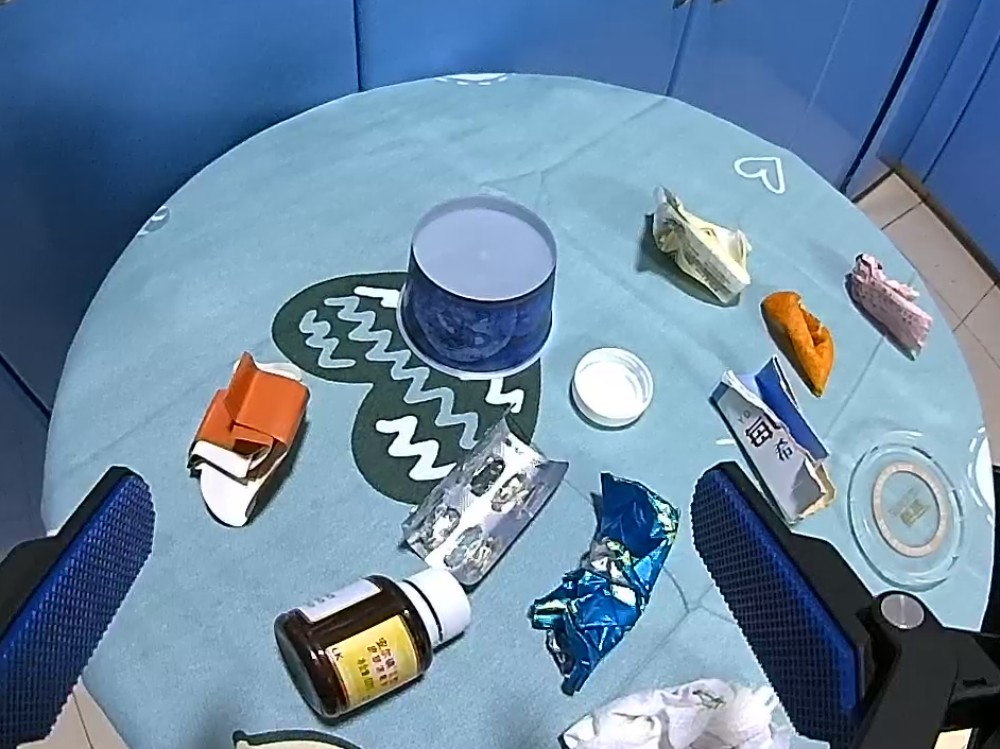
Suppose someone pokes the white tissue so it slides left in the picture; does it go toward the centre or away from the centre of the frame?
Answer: Toward the centre.
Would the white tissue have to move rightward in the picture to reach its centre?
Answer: No.
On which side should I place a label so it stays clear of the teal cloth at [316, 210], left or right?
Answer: Right.
